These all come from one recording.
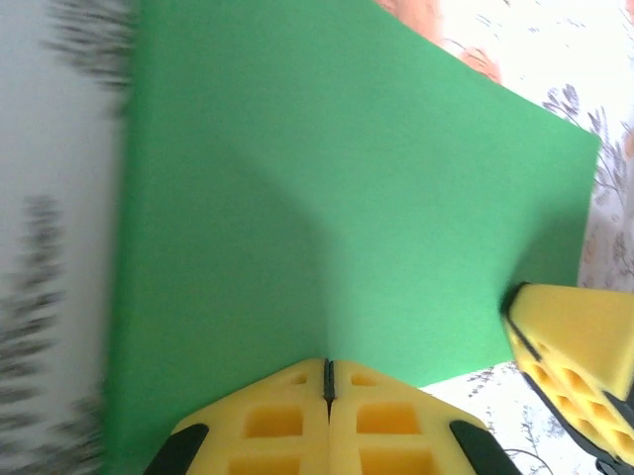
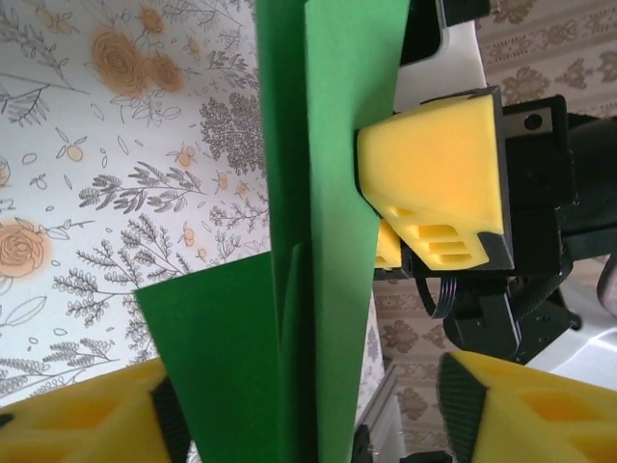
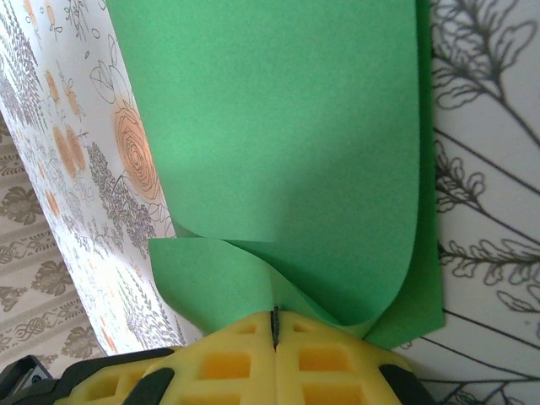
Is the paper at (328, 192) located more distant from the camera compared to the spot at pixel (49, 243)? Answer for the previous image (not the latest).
No
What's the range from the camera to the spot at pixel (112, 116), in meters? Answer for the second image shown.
0.245
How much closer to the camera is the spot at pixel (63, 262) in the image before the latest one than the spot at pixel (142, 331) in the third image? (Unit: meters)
0.049
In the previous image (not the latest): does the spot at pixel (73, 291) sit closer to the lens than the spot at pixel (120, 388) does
No
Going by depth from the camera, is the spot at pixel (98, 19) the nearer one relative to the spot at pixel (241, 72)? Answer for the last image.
No
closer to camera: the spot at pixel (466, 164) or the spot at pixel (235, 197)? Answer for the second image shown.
spot at pixel (466, 164)
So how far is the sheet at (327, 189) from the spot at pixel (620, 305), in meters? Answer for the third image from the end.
0.103
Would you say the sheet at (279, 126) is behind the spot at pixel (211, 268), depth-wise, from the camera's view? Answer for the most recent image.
No
